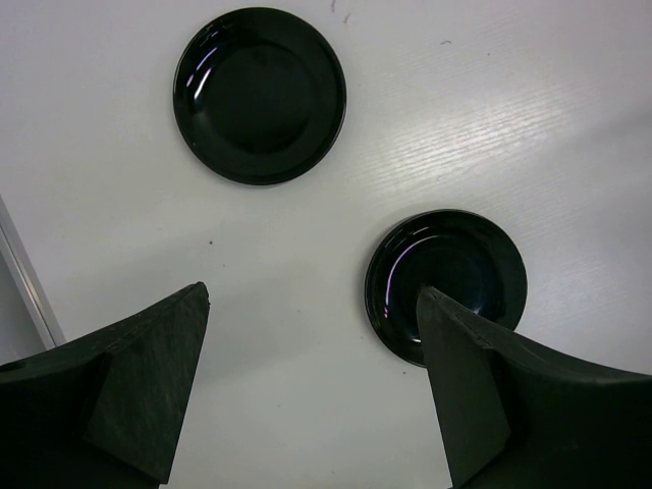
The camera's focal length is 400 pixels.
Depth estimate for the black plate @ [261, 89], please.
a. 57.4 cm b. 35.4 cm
b
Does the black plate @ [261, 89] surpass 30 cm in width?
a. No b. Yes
a
